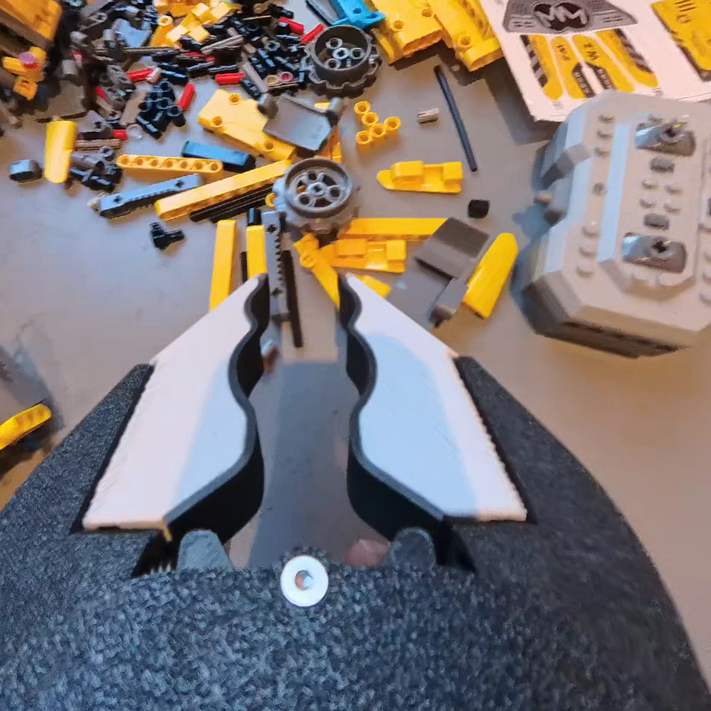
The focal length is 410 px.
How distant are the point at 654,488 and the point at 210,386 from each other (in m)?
0.175

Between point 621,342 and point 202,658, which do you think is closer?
point 202,658

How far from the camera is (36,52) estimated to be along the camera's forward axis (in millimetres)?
179

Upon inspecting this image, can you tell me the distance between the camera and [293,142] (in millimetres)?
189

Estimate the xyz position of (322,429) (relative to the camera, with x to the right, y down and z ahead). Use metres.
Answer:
(-0.016, 0.030, 0.176)

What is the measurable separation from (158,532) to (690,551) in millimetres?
191

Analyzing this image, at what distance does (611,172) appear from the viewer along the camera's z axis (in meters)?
0.163

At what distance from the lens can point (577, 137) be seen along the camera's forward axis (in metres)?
0.168

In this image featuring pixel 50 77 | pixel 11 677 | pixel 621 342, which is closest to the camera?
pixel 11 677

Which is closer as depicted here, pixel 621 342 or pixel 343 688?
pixel 343 688

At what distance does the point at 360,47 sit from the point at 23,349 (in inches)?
9.09

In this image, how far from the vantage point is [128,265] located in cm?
18.6

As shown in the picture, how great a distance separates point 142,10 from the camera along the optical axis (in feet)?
0.702

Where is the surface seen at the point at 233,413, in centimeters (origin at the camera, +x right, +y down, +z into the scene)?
(-2.5, 1.1, 8.0)

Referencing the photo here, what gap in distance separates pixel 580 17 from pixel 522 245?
0.131 meters

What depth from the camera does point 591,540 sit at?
68 mm

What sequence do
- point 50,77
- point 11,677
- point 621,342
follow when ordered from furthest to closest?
point 50,77 → point 621,342 → point 11,677

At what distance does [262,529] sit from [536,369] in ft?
0.430

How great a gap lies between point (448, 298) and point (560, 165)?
0.076 metres

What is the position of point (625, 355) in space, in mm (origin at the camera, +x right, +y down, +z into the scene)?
(111, -2, 185)

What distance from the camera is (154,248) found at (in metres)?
0.189

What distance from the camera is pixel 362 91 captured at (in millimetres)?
205

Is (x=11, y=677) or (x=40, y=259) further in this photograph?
(x=40, y=259)
